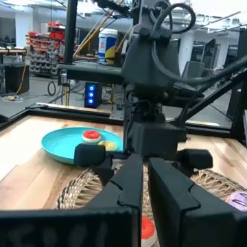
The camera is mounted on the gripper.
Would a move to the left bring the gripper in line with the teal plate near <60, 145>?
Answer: Yep
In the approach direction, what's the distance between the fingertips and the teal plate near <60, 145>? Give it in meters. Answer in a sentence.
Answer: The axial distance from the jaws to the teal plate near <60, 145> is 0.313 m.
